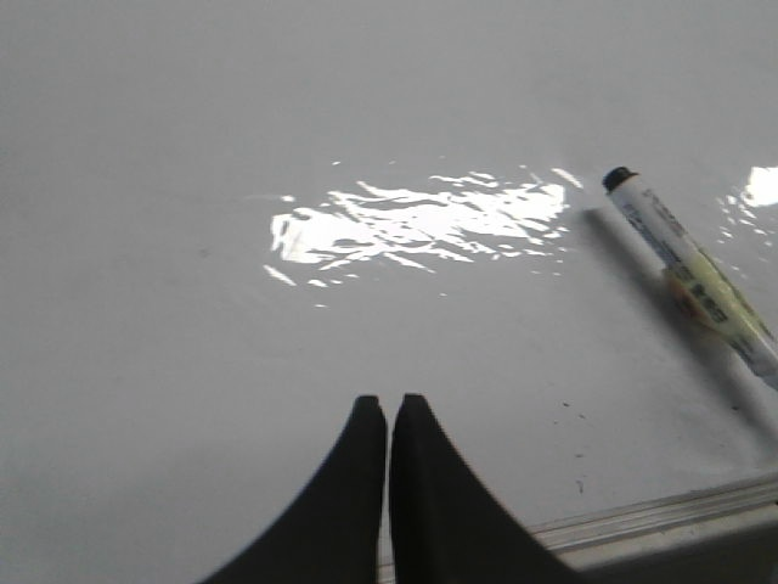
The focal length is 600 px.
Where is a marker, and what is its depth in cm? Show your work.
Location: (687, 269)
Edges: (676, 296), (715, 263)
Size in the image = √((715 − 676)² + (296 − 263)²) = 51 px
Actual size ≈ 2.1 cm
Distance from the camera = focal length × actual size / size in the image = 600 × 2.1 / 51 = 24.7 cm
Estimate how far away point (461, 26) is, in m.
0.305
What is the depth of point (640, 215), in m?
0.265
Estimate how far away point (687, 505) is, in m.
0.231
